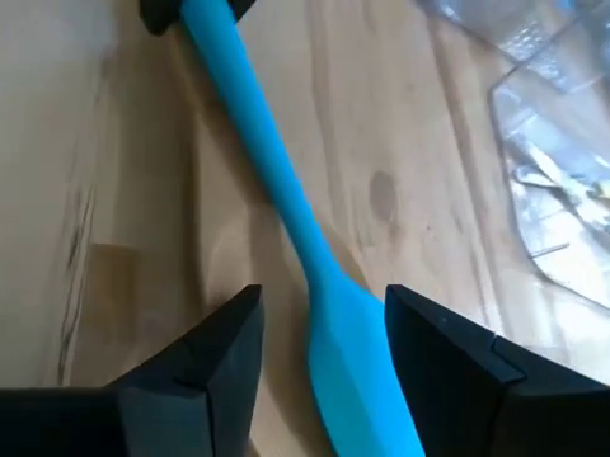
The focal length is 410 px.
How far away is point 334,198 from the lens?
162 mm

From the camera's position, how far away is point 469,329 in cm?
7.9

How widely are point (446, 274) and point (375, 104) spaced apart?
8.8 centimetres

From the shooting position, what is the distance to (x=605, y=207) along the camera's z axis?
0.335m

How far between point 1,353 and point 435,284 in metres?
0.150

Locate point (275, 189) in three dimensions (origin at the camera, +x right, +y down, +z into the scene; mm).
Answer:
(-10, -12, 133)

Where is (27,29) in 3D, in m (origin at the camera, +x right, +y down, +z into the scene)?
(-0.080, -0.057, 0.115)

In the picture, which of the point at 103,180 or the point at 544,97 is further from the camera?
the point at 544,97

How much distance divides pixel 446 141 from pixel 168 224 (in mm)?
170

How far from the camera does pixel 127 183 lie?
11.5 centimetres

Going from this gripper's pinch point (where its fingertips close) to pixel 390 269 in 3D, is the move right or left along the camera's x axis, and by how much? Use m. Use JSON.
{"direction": "right", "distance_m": 0.027}

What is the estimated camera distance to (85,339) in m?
0.094

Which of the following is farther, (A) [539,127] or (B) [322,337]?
(A) [539,127]

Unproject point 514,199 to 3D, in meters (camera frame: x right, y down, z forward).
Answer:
(0.125, -0.017, 0.249)

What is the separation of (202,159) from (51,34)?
5.7 centimetres

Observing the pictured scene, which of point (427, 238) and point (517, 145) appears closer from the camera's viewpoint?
point (427, 238)

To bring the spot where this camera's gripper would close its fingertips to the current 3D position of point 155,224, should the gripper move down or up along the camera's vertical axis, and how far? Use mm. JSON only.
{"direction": "up", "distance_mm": 20}

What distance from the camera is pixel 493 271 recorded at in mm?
208

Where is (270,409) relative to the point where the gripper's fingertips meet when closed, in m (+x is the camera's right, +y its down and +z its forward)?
(-0.016, 0.030, 0.000)

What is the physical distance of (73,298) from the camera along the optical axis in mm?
96

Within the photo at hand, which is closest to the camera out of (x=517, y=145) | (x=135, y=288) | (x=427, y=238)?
(x=135, y=288)

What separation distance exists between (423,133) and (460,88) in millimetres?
73

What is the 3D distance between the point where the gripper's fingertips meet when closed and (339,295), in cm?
2.1

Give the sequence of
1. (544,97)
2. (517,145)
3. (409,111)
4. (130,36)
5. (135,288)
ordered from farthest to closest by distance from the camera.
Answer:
(544,97) > (517,145) > (409,111) > (130,36) > (135,288)

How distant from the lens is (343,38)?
0.210 meters

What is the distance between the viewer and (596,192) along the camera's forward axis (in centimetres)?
33.4

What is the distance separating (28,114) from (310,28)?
135 mm
